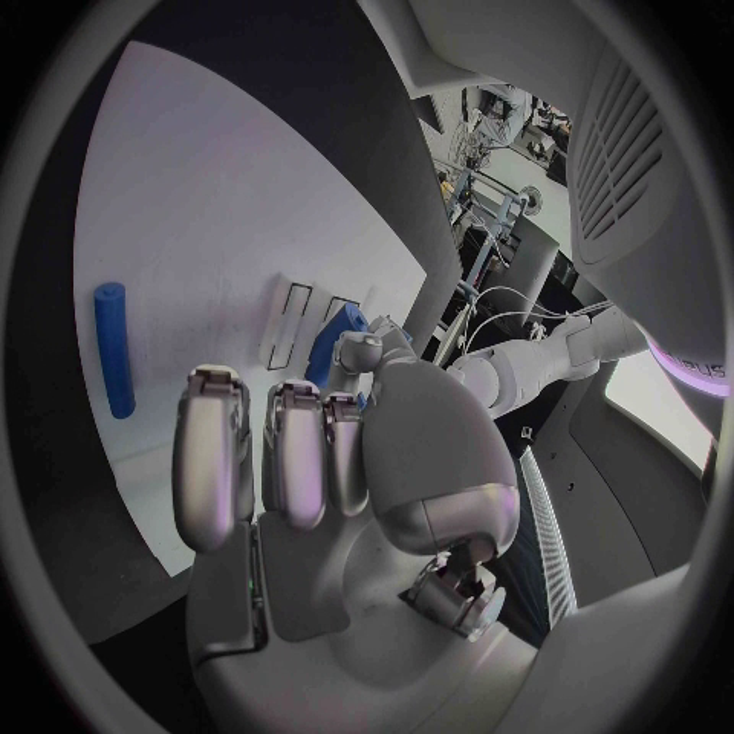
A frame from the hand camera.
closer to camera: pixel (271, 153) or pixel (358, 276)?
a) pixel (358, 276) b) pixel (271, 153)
b)
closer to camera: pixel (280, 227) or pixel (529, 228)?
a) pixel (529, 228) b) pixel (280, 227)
b)
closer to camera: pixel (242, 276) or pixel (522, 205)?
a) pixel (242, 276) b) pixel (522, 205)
a)
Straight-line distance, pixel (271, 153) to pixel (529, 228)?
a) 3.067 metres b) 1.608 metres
b)
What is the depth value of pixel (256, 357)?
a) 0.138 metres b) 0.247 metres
a)
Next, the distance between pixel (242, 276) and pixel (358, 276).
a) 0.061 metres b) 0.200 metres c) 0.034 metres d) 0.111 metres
d)
